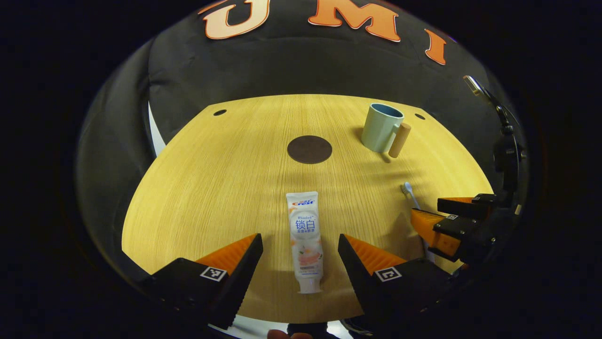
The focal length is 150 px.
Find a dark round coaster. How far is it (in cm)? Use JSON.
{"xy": [309, 149], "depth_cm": 31.1}
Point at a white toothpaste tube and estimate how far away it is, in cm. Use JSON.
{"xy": [304, 238], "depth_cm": 17.3}
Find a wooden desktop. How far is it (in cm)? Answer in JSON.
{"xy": [225, 179], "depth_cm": 26.4}
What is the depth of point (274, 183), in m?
0.256
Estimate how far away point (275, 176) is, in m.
0.265
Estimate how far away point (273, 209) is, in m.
0.223
